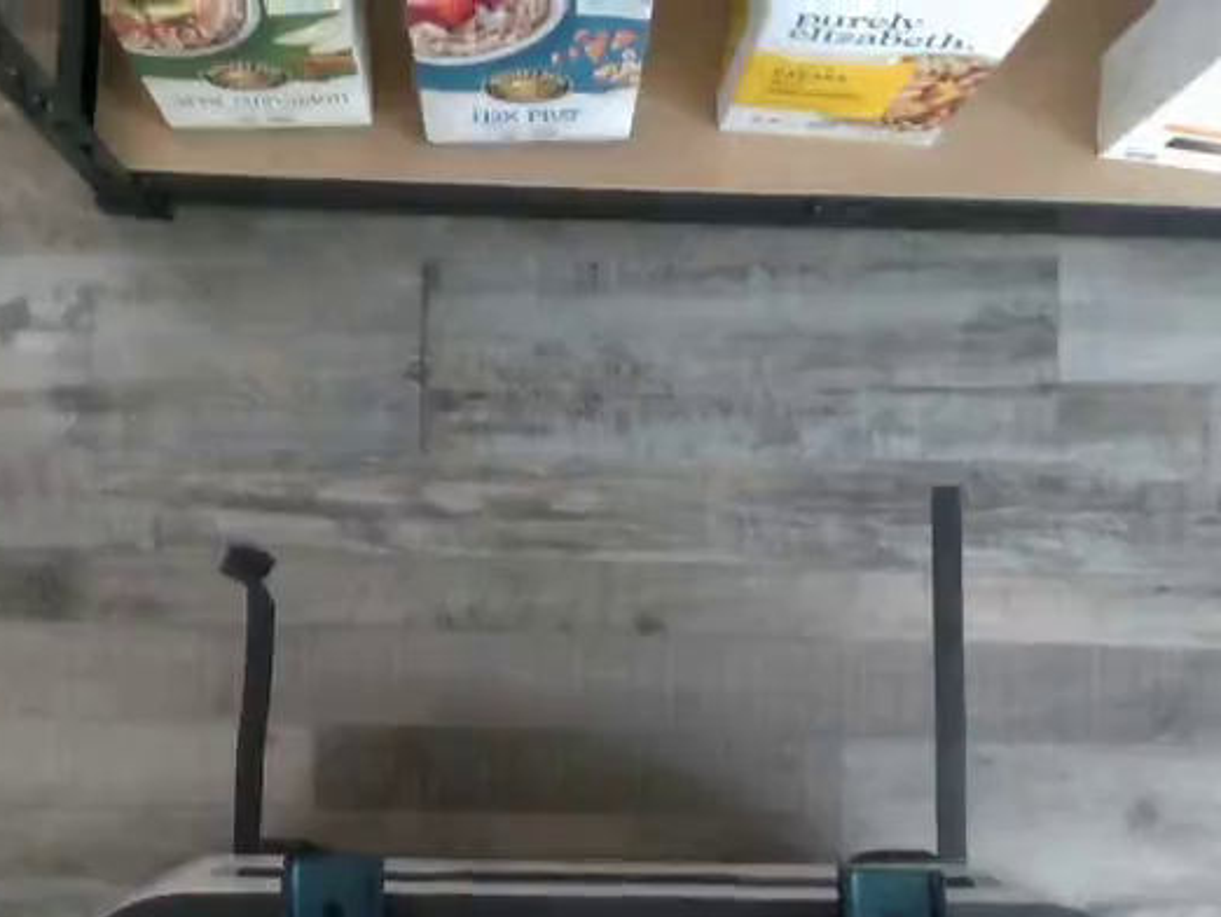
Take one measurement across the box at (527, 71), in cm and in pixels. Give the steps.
Real size ≈ 12.5 cm
Endpoints: (415, 71), (642, 71)
Size in the image = 642 − 415 = 227 px
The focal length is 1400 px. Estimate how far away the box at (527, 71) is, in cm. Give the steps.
Depth = focal length × real size ÷ size in the image = 1400 × 12.5 ÷ 227 = 77.1 cm
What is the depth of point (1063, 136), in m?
0.88
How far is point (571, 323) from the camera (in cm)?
95.6
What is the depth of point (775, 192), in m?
0.88
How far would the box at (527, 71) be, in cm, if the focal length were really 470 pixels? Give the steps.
Depth = focal length × real size ÷ size in the image = 470 × 12.5 ÷ 227 = 25.9 cm
